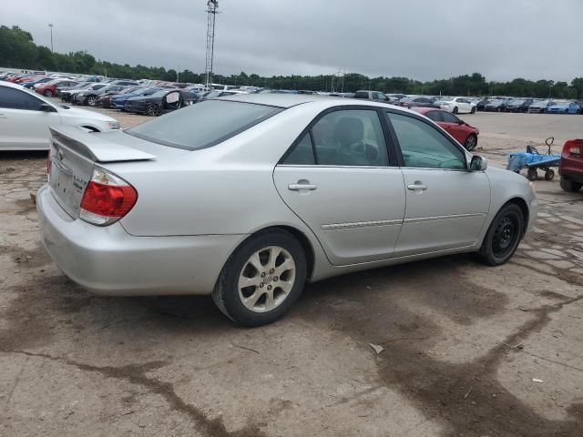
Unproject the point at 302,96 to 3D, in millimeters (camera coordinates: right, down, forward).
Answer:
(90, -965, 4191)

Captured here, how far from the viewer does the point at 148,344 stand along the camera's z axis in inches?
128

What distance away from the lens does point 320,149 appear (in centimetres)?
368

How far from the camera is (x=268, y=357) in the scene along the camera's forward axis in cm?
319

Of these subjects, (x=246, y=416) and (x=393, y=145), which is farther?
(x=393, y=145)

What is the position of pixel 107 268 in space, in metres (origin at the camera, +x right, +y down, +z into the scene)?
(-1.00, 0.27, 2.89)

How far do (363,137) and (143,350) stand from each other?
7.18 ft

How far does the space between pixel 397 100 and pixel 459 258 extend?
3574 centimetres

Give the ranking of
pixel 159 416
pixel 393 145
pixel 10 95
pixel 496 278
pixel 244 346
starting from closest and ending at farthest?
1. pixel 159 416
2. pixel 244 346
3. pixel 393 145
4. pixel 496 278
5. pixel 10 95

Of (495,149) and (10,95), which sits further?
(495,149)

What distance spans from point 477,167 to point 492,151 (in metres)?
14.2

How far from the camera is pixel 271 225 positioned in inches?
131

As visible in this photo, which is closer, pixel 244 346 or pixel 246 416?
pixel 246 416

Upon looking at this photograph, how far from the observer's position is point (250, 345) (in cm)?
331

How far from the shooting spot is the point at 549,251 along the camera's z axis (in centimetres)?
592

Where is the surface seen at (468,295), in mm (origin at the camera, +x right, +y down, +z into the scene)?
(1488, 646, 4434)

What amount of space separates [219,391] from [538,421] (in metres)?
1.69

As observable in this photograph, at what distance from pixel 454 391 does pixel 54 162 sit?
3.04 meters

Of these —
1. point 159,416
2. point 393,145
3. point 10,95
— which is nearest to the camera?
point 159,416

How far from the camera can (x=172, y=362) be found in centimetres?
307

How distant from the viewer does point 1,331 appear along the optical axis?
3.30 metres

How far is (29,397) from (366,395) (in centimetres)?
174

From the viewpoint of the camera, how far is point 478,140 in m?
21.7
